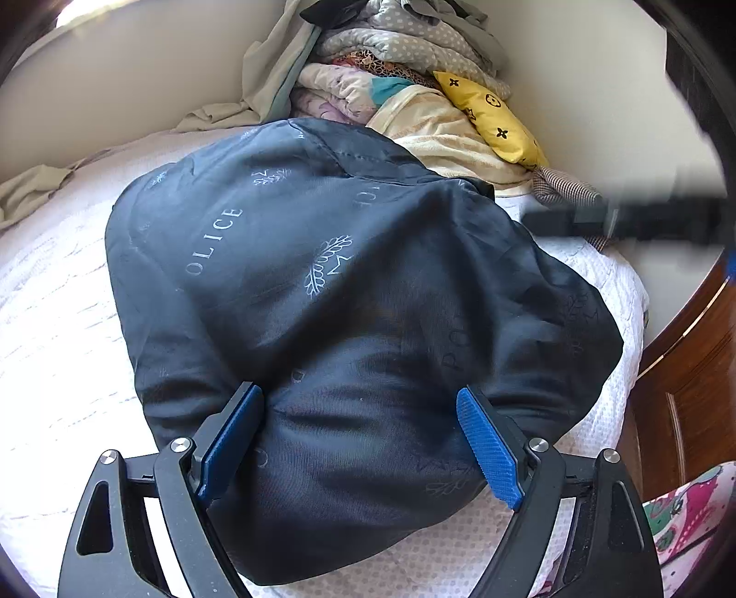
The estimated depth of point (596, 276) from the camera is 13.9 inches.
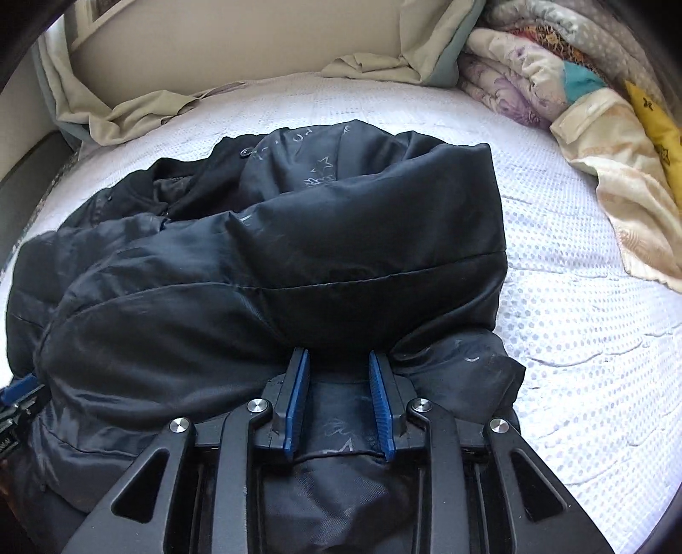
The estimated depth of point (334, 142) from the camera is 6.8 inches.
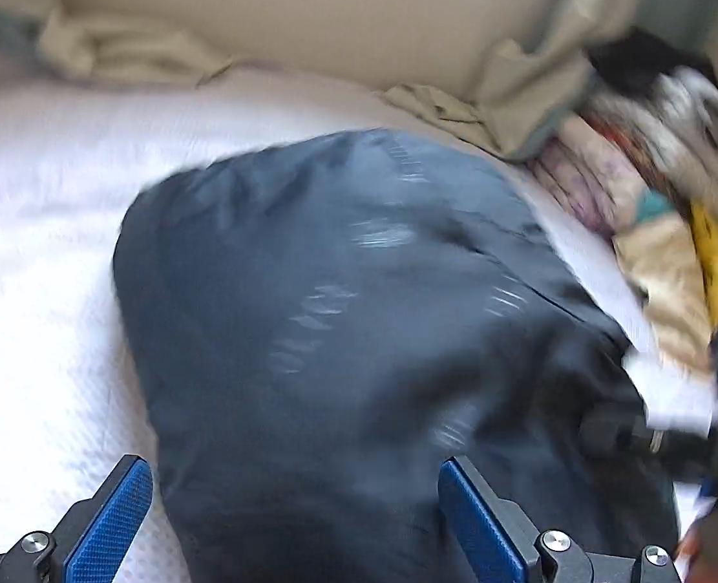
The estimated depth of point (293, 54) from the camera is 31.0 inches.
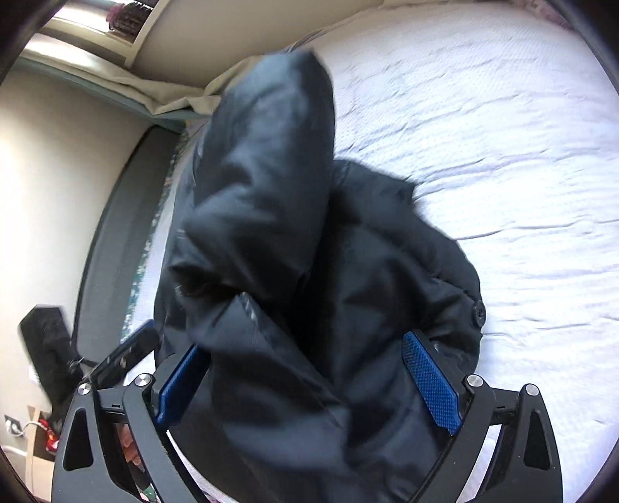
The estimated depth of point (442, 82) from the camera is 7.2 inches.
